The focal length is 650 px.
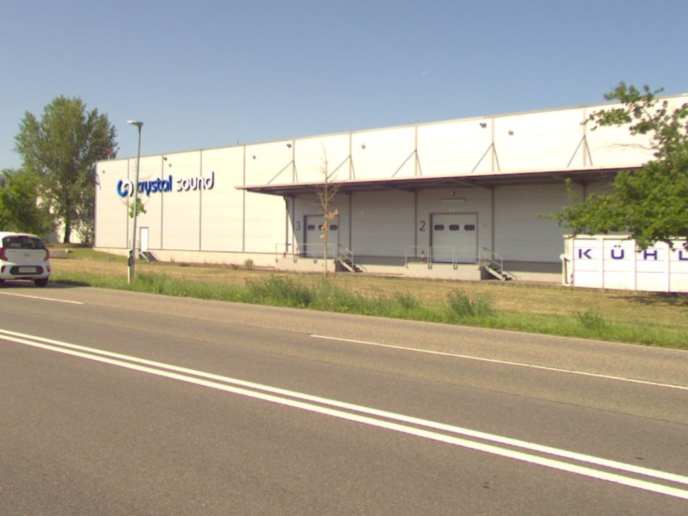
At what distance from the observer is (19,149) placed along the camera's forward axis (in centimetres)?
7098

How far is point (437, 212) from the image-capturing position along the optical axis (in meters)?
41.3

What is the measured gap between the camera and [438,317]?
39.7ft

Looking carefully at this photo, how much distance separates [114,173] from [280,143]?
20836 millimetres

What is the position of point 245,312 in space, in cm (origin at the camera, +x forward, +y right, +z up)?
(1298, -197, -105)

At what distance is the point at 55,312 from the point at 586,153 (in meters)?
31.5

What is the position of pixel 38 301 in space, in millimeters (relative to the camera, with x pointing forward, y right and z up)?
(13510, -6583, -931)

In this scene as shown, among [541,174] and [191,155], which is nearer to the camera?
[541,174]

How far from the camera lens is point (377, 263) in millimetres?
43701

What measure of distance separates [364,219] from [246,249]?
1108 centimetres

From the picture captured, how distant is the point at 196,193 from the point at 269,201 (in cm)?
835

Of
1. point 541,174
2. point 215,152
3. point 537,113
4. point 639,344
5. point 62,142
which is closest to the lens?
point 639,344

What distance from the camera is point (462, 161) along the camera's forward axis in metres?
40.4

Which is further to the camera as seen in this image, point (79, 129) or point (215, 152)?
point (79, 129)

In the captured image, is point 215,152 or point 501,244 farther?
point 215,152

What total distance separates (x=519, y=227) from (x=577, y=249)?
8245mm

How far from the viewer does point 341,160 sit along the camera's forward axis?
149 ft

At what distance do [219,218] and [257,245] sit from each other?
4583 millimetres

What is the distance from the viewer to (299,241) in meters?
47.5

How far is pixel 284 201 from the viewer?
48.2m

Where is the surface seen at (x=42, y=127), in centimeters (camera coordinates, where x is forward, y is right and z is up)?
(7471, -3663, 1538)

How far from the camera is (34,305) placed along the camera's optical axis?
12671 millimetres

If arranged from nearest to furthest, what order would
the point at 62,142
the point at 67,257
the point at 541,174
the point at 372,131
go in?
1. the point at 67,257
2. the point at 541,174
3. the point at 372,131
4. the point at 62,142
